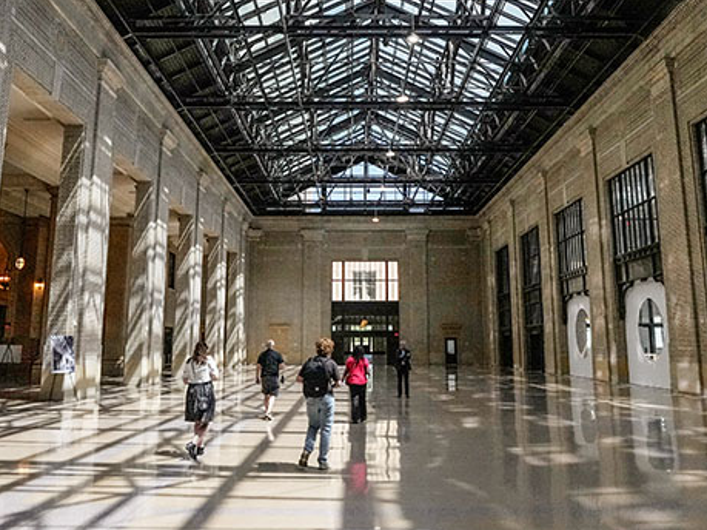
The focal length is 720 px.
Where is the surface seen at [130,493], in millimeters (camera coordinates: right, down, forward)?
(-2252, 2264, 7550)

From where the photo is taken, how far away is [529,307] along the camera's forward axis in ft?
121

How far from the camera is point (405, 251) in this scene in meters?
45.5

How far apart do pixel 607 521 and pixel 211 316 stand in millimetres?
30734

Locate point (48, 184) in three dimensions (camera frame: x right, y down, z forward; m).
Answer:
(-11.99, -3.25, 28.09)

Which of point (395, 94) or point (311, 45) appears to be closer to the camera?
point (311, 45)

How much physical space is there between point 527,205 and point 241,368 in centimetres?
1697

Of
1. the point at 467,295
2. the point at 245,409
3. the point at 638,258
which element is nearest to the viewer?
the point at 245,409

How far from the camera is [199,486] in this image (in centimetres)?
800

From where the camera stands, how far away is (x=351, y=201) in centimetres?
4473

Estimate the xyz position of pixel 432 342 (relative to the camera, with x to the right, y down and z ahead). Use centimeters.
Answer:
(477, 456, 4477)

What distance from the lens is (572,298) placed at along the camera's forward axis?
30.9 m

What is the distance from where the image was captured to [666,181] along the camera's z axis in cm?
2061

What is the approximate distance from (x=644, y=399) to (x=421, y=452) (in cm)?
1064

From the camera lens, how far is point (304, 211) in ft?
148

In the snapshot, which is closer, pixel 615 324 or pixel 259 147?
pixel 615 324

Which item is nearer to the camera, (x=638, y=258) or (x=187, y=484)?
(x=187, y=484)

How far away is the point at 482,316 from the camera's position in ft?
147

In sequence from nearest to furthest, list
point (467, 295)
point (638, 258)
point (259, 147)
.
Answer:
point (638, 258) → point (259, 147) → point (467, 295)

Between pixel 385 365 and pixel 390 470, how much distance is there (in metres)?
36.3

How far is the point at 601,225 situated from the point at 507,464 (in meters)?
18.5

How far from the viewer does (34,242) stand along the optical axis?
3271 cm

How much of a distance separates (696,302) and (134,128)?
56.4ft
